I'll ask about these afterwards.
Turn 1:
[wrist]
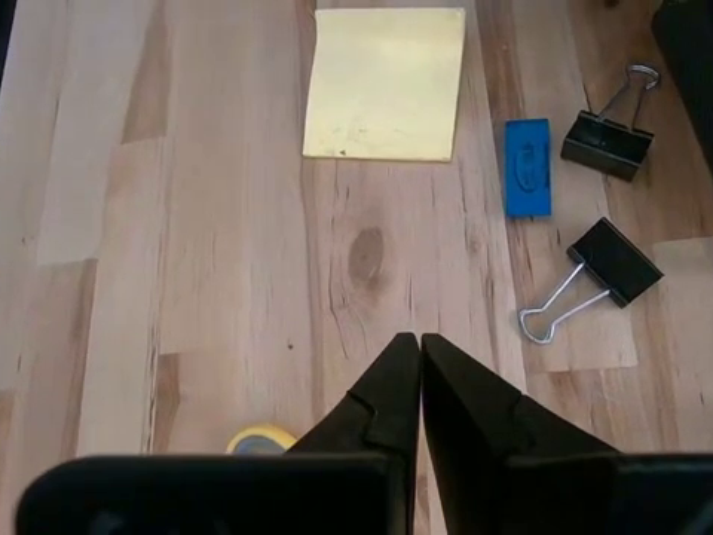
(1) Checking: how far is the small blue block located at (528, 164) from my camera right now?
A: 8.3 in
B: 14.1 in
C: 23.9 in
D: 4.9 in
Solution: A
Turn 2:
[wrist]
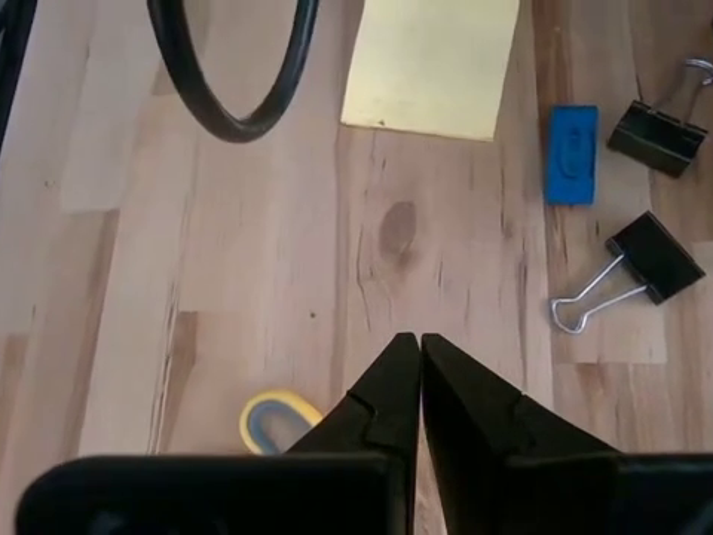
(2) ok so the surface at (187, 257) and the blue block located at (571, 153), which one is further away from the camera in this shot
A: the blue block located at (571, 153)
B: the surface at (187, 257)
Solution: B
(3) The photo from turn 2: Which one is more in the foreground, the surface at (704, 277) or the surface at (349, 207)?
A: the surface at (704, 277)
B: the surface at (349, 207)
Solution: A
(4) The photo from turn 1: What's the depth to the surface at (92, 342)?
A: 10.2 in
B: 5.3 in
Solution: A
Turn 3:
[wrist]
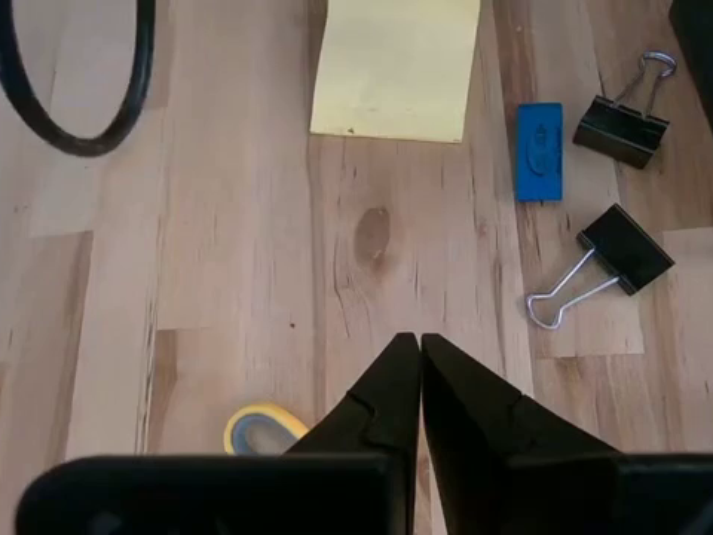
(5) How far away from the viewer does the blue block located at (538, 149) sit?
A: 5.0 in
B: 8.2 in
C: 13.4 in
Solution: B
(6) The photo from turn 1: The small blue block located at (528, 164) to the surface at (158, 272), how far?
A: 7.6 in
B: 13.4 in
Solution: A
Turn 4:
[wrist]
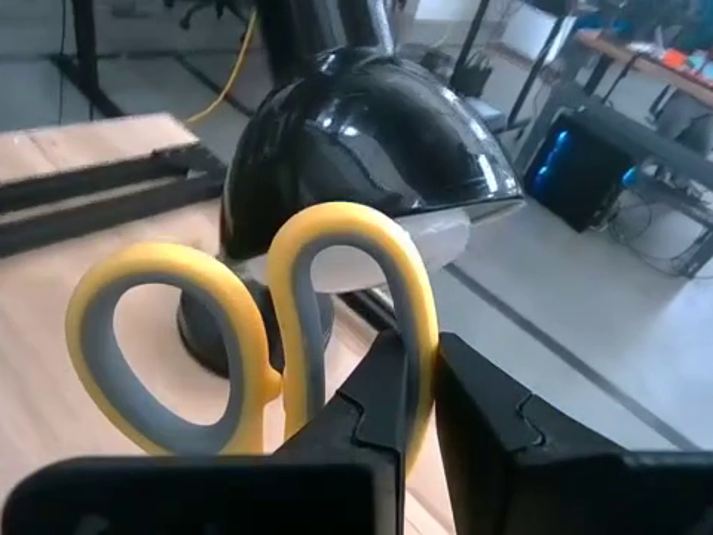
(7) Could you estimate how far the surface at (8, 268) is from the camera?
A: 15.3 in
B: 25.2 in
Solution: A
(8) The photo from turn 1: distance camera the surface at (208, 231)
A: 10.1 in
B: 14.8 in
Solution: A
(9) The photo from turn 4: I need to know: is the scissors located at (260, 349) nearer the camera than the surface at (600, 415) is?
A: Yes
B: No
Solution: A
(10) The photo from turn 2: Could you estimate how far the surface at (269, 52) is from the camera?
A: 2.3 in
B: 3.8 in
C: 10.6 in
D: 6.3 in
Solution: C
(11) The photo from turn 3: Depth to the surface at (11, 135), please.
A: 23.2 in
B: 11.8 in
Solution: B
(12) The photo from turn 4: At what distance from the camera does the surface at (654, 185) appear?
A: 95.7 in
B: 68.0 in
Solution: A
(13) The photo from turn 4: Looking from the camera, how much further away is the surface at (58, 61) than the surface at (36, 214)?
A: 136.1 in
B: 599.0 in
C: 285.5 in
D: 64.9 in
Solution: D
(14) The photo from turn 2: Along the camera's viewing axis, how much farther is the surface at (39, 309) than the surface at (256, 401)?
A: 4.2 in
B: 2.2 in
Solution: B
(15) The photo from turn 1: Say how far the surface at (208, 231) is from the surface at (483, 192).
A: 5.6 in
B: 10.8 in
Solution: A
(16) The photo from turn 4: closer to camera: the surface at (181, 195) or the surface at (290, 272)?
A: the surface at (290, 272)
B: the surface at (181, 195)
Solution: A
